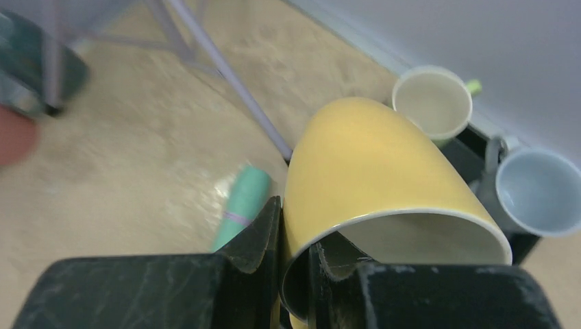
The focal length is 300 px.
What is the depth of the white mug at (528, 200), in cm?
30.4
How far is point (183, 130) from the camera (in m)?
0.428
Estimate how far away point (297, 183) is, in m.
0.125
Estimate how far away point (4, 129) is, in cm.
40.0
